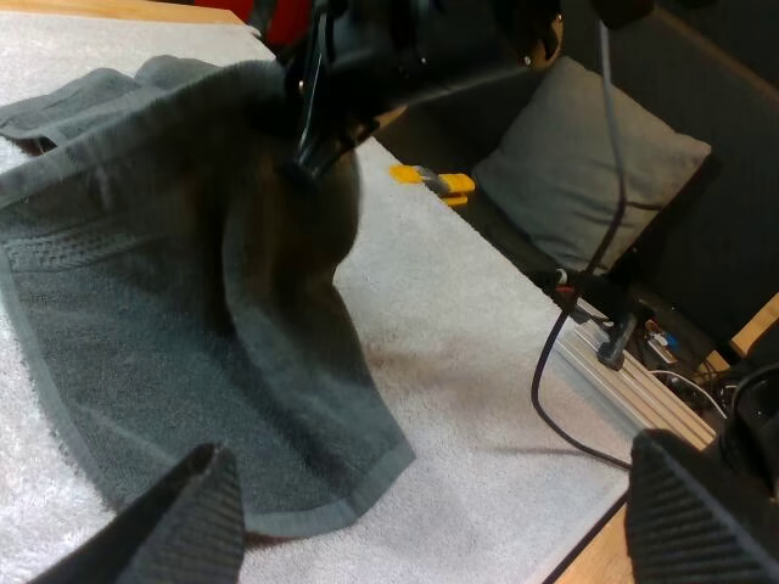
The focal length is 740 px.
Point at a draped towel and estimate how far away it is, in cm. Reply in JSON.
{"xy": [172, 342], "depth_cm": 43.6}
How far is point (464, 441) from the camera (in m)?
0.470
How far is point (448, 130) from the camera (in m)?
1.511
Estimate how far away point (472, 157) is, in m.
1.464
